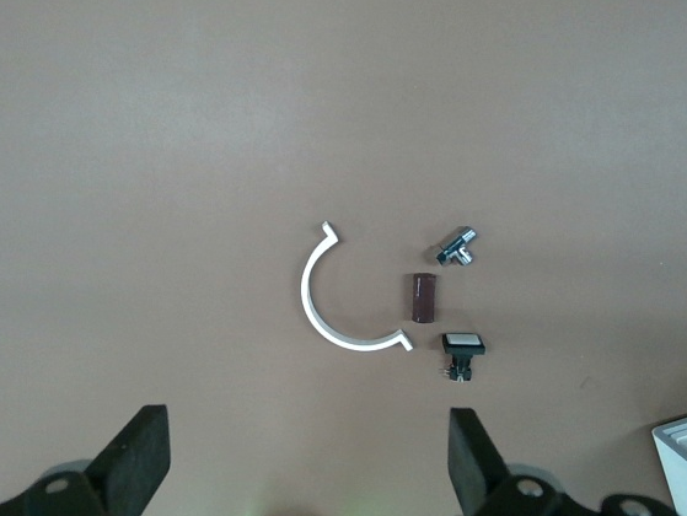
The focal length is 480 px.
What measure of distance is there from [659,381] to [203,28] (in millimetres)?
755

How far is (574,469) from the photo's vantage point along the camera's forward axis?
672 mm

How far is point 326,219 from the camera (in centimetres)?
62.2

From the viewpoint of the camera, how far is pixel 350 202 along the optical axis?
0.62m

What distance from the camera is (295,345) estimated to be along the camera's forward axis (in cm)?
65.4

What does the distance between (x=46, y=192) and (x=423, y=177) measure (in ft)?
1.64

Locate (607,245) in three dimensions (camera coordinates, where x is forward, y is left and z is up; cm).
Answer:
(61.6, -34.1, 1.7)

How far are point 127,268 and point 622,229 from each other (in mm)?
655

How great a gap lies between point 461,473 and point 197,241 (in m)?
0.55

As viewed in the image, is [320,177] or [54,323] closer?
[320,177]

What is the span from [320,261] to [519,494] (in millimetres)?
533

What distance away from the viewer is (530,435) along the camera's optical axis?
0.67 meters

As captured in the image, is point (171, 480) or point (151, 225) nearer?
point (151, 225)

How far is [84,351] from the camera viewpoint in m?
0.67

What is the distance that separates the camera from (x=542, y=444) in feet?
2.19

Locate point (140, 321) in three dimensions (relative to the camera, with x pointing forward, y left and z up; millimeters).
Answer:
(655, 281, -88)

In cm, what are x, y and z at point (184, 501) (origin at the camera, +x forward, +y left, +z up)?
(70.2, 23.6, -36.3)

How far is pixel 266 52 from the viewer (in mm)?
588

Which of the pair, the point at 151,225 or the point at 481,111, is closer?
the point at 481,111

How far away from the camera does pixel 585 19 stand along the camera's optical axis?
1.867 ft

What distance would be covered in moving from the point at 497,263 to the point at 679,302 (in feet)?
0.81
